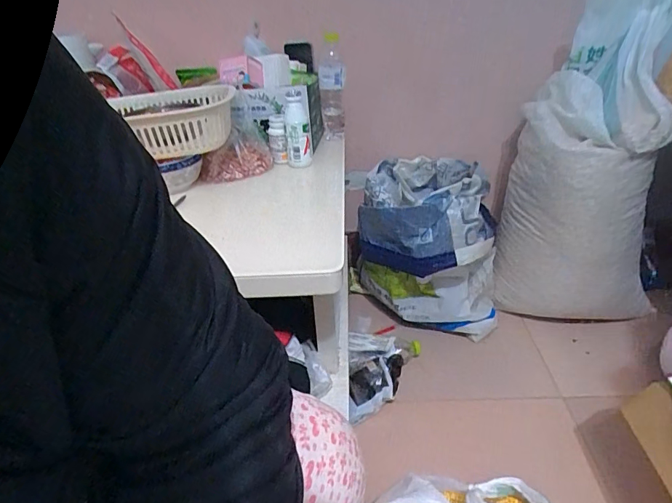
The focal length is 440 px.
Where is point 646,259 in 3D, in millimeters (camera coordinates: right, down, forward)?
(879, 22, 1252)

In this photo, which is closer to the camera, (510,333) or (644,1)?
(644,1)

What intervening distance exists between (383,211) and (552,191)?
35.2cm

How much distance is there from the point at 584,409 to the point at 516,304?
275mm

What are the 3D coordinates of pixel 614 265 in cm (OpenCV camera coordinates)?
(60.5, 3.1, 96.0)

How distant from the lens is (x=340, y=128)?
1094 mm

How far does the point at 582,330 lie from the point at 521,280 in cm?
21.9

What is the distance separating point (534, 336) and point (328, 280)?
28.66 inches

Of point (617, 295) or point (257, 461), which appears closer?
point (257, 461)

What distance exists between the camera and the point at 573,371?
100.4 centimetres

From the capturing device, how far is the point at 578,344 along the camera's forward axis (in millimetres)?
1058

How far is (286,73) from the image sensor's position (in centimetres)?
106.1

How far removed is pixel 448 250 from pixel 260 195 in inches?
15.71

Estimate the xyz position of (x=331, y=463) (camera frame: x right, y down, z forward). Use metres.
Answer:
(-0.004, 0.159, 0.332)

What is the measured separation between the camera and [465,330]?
107.6 centimetres

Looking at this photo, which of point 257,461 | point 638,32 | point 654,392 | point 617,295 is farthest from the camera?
point 617,295

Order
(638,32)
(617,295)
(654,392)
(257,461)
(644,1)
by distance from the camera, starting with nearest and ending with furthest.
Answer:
1. (257,461)
2. (654,392)
3. (638,32)
4. (644,1)
5. (617,295)

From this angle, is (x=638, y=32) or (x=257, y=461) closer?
(x=257, y=461)

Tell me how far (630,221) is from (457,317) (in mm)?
406

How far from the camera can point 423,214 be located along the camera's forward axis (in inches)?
36.03

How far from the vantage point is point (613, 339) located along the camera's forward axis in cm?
105.3

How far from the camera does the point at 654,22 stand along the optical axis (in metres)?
0.783

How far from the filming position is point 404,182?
1163mm
